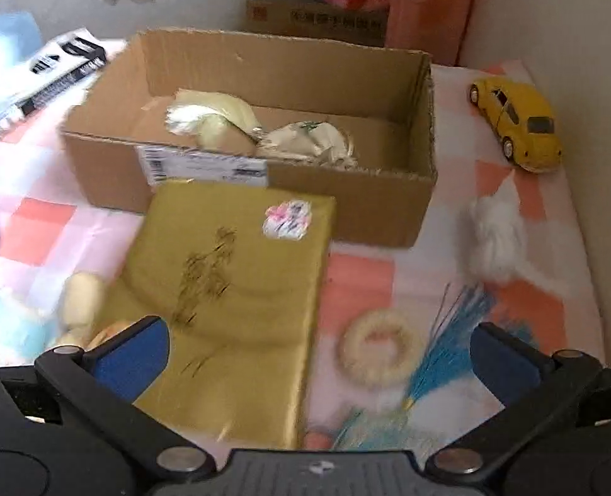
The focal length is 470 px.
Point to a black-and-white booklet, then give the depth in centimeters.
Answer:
(48, 80), 38.2 centimeters

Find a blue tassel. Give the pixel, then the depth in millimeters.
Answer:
[458, 332], 250 millimeters

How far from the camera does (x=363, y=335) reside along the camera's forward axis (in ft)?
0.788

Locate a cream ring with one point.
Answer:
(379, 344)

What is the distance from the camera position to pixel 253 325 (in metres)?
0.188

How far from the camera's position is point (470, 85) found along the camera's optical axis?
39.1cm

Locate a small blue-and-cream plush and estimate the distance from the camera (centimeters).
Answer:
(23, 325), 20.9 centimeters

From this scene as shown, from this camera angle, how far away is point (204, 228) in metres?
0.218

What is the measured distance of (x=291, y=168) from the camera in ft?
0.796

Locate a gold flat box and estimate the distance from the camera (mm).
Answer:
(225,281), 200 mm

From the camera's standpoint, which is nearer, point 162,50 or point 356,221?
point 356,221

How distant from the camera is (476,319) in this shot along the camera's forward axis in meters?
0.255

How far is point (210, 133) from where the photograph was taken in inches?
13.06

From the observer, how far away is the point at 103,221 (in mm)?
300

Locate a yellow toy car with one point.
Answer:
(521, 124)

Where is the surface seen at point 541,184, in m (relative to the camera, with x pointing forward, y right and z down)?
(0.331, 0.184, -0.048)

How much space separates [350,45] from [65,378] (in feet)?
1.001

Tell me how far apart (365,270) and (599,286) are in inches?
6.35

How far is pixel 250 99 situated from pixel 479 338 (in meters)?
0.296

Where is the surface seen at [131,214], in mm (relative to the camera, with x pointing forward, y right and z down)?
(304, -118, -21)

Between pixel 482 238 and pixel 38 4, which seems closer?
pixel 482 238

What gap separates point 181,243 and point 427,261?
15.0 centimetres

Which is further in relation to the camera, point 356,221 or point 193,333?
point 356,221
